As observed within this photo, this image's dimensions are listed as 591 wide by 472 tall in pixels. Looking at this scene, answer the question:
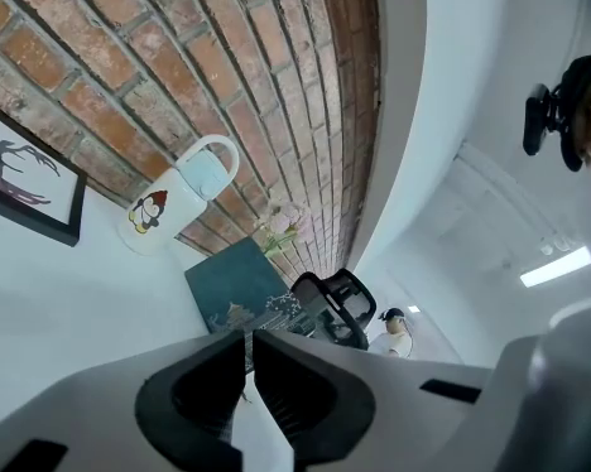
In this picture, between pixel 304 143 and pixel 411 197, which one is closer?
pixel 304 143

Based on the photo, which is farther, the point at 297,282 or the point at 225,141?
the point at 297,282

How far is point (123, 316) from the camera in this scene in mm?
135

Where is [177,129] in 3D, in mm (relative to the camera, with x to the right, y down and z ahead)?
(-180, -176, 244)

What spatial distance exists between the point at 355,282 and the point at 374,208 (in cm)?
37.2

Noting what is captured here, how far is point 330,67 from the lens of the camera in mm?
351

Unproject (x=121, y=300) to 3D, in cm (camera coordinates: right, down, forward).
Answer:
(-18.1, 7.2, 14.5)

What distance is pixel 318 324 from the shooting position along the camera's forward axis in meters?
0.926

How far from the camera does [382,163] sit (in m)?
0.696

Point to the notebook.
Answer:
(234, 287)

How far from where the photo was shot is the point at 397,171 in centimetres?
65.7

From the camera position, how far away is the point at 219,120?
0.933 ft

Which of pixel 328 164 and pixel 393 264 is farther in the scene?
pixel 393 264

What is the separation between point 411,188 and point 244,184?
3.212ft

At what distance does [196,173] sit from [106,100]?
16.8cm

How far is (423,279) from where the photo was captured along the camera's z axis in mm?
2721

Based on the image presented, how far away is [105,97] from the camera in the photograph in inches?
5.44

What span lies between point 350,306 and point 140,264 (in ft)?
2.975
